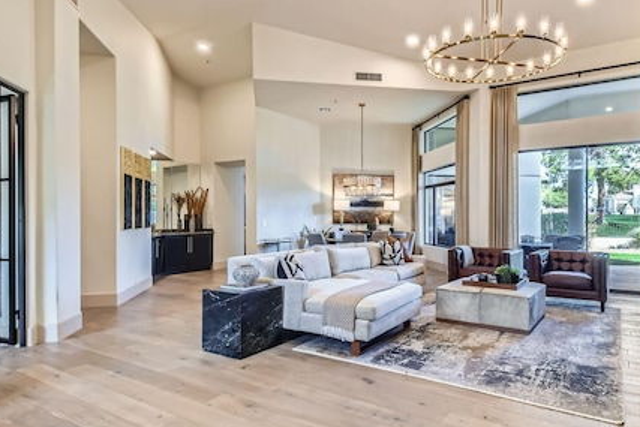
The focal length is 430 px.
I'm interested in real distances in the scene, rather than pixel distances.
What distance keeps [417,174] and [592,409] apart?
877 cm

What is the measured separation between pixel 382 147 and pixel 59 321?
8.47 metres

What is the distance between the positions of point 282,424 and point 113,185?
15.8ft

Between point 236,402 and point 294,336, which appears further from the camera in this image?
point 294,336

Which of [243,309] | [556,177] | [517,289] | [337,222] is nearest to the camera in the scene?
[243,309]

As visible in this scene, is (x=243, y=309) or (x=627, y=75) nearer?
(x=243, y=309)

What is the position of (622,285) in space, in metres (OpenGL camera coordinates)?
(5.06, -1.20, -6.61)

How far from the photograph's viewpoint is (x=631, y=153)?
21.7 feet

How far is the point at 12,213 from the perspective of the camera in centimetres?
455

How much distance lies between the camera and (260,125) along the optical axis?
9499 mm

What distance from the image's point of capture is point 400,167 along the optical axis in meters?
11.4

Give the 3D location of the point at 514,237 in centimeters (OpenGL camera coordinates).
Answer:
(358, -44, -746)

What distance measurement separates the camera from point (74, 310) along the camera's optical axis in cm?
506

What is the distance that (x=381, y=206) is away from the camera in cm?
1121

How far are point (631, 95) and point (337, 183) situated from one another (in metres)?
6.76

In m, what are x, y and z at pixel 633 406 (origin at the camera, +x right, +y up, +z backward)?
(2.14, -1.32, -2.67)

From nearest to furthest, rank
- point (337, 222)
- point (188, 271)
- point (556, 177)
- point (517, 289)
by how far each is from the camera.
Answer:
point (517, 289) → point (556, 177) → point (188, 271) → point (337, 222)

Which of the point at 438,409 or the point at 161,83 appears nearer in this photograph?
the point at 438,409

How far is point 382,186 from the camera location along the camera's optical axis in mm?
11328

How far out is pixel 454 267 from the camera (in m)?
6.86

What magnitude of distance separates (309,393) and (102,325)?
326cm

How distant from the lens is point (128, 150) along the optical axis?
22.3 ft

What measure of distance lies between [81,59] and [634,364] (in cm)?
747
